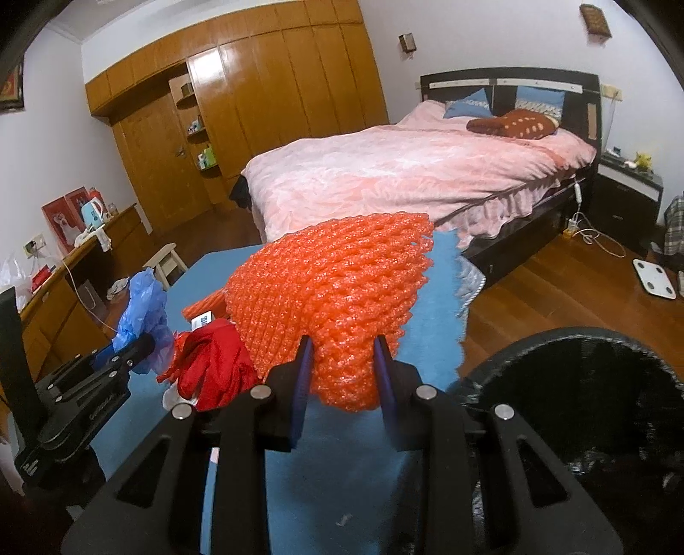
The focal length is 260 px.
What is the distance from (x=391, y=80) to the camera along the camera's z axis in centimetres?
258.4

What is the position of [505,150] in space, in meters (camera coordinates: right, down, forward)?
(0.656, -0.522, 0.813)

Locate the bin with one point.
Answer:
(599, 410)

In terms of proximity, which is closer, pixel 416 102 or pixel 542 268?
pixel 542 268

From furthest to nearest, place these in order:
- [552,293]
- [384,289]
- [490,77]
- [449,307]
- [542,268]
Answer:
[490,77], [542,268], [552,293], [449,307], [384,289]

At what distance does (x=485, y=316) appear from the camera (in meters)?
0.867

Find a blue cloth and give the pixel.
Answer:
(355, 483)

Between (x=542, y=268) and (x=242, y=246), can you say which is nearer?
(x=542, y=268)

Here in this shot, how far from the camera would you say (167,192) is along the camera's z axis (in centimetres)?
284.4

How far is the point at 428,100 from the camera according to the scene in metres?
2.027

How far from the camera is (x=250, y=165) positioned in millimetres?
1494

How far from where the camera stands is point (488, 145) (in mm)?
885

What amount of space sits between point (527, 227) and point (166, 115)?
12.844 ft

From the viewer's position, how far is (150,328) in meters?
0.165

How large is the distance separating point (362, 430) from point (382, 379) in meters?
0.153

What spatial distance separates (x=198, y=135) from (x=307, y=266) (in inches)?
132.97

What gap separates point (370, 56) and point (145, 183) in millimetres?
3469

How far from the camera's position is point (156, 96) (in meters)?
2.112

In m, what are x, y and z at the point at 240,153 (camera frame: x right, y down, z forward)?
(-1.190, -1.459, 2.608)
